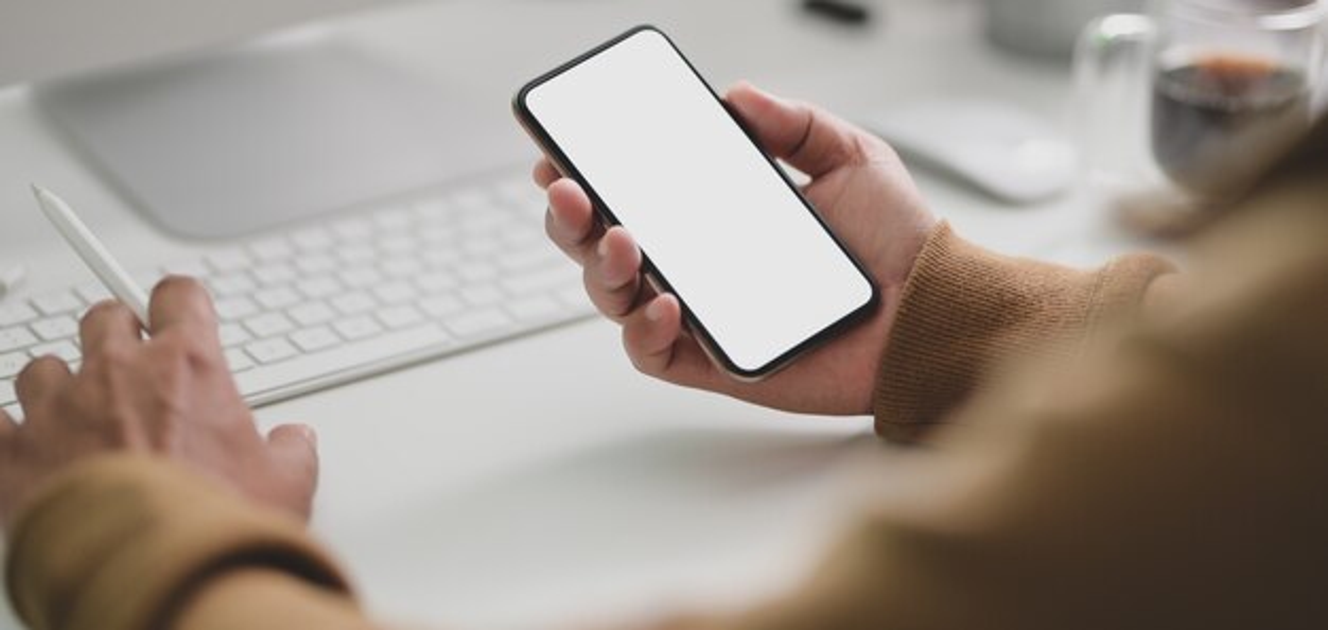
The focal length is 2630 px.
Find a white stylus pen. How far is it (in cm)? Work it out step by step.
Position in the image: (94, 253)
Edges: (35, 185), (147, 325)
Size in pixels = √((147 - 35)² + (325 - 185)²) = 179 px
Real size ≈ 7.0 cm
Depth = focal length × real size / size in pixels = 2630 × 7.0 / 179 = 102.8 cm
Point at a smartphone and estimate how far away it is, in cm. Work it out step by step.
Position in the image: (696, 200)
Edges: (569, 64), (819, 340)
Size in pixels = √((819 - 569)² + (340 - 64)²) = 372 px
Real size ≈ 15.5 cm
Depth = focal length × real size / size in pixels = 2630 × 15.5 / 372 = 109.6 cm
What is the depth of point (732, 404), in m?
1.111
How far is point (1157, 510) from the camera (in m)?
0.761
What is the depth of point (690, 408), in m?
1.107
